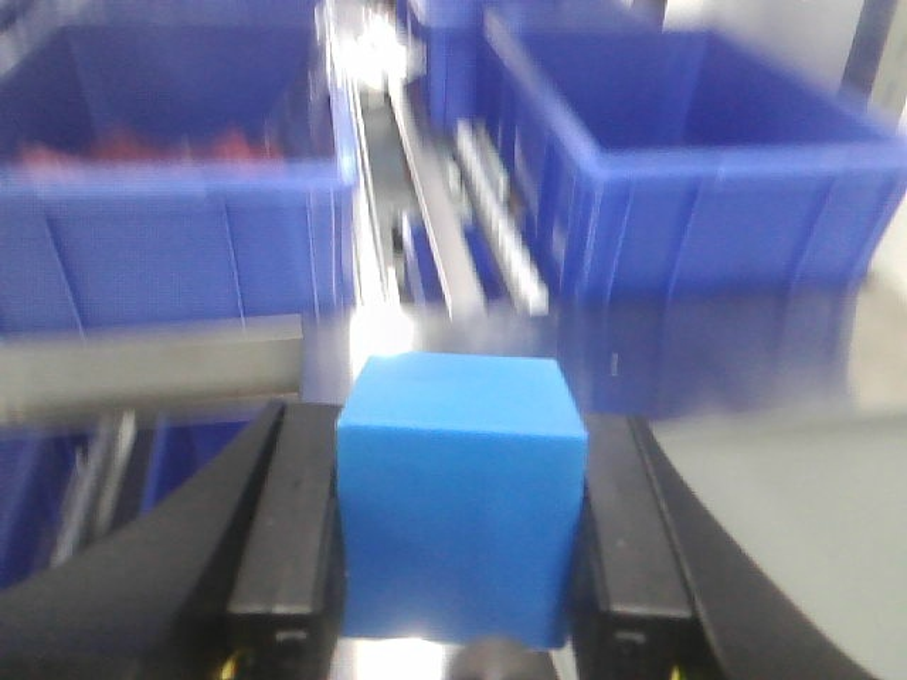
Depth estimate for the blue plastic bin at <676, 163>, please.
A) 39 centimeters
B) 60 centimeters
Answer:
B
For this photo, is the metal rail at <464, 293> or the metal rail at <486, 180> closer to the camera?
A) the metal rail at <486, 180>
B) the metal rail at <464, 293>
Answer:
B
